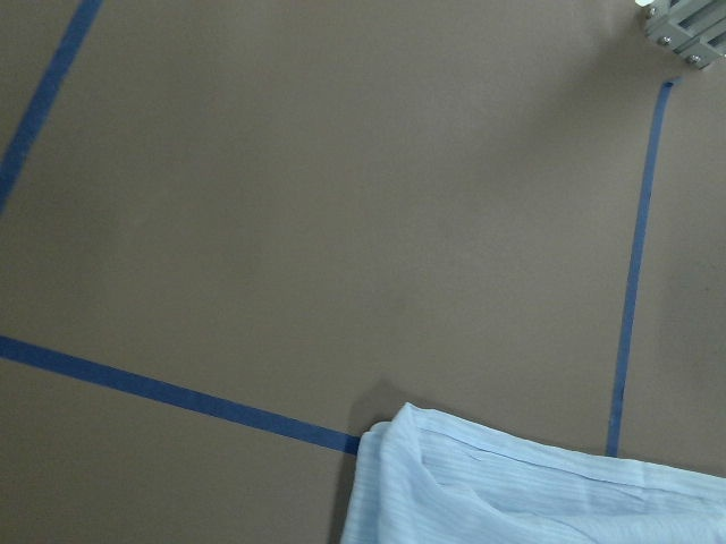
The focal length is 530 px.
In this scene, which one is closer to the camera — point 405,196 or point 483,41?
point 405,196

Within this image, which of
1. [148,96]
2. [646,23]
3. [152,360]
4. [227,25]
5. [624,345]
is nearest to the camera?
[152,360]

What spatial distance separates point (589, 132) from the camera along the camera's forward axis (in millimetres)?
403

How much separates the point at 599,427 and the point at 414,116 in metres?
0.246

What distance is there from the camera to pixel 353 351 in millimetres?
312

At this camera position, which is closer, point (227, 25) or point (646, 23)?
point (227, 25)

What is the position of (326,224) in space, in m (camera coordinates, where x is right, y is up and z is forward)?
(-0.023, 0.031, 0.321)

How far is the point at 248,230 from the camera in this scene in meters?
0.305

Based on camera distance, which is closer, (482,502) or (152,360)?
(152,360)

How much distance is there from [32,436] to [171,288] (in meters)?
0.096

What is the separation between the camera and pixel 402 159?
1.134ft

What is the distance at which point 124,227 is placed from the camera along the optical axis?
0.283 metres

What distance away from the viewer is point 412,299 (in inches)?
13.03

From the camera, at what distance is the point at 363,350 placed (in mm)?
315

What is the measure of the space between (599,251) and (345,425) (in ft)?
0.743

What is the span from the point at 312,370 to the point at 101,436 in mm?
112

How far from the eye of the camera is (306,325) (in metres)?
0.306

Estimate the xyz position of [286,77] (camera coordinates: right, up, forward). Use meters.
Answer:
(-0.048, 0.123, 0.328)

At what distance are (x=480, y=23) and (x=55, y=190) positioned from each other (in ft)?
0.999

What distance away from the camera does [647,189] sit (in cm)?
41.3

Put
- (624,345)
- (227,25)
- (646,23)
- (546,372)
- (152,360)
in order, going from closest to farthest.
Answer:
(152,360) → (227,25) → (546,372) → (624,345) → (646,23)

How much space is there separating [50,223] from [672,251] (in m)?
0.425

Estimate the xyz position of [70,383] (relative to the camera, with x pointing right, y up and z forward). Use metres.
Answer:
(-0.145, -0.054, 0.262)
